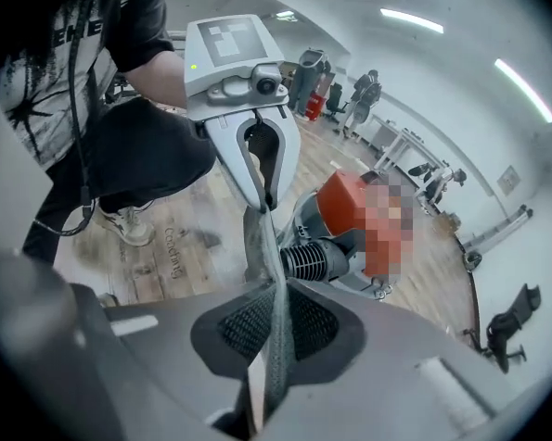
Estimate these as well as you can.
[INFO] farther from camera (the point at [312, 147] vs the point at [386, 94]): The point at [386, 94].
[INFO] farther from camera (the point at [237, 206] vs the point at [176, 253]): The point at [237, 206].
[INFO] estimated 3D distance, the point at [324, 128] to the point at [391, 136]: 198 cm.
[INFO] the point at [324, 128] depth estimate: 231 cm.
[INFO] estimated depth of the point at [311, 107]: 228 cm.
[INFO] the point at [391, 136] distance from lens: 251 cm.
